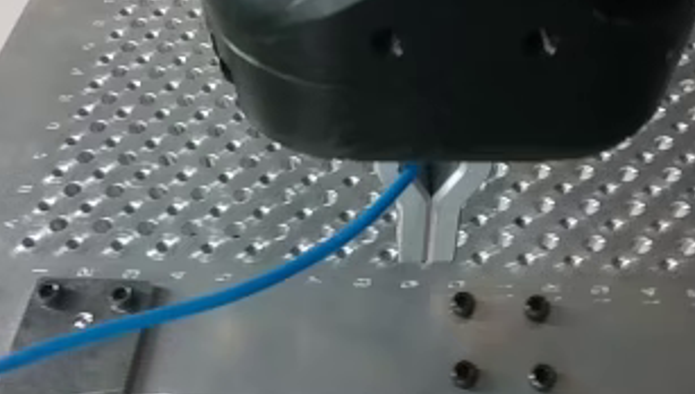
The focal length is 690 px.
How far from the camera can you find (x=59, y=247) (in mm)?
312

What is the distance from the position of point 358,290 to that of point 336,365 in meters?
0.03

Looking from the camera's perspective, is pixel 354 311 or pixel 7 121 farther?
pixel 7 121

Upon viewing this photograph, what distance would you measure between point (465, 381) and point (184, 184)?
0.16 meters

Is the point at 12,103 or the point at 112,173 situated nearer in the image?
the point at 112,173

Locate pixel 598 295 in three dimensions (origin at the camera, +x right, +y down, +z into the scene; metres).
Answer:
(0.106, 0.041, 0.286)

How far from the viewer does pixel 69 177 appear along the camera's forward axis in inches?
13.23

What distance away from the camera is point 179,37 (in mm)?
394

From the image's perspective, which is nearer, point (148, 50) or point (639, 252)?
point (639, 252)

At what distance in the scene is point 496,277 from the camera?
29.3 centimetres

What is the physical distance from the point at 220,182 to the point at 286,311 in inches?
3.05

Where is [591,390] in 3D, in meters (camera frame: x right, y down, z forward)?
(0.094, 0.075, 0.262)

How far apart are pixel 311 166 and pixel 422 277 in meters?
0.08

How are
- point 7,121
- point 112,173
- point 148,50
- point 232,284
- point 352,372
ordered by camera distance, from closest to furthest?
point 352,372 → point 232,284 → point 112,173 → point 7,121 → point 148,50

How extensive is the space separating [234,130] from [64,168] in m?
0.08

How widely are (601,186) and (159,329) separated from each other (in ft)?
0.68

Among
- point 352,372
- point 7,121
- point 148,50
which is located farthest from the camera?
point 148,50

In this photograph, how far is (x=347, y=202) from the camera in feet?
1.05

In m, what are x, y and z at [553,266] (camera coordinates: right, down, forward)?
(0.089, 0.030, 0.296)

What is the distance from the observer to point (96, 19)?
0.41 meters

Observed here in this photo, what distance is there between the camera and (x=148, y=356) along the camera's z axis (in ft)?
0.92

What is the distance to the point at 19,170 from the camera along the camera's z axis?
0.34 meters

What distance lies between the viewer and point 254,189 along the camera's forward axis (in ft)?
1.08
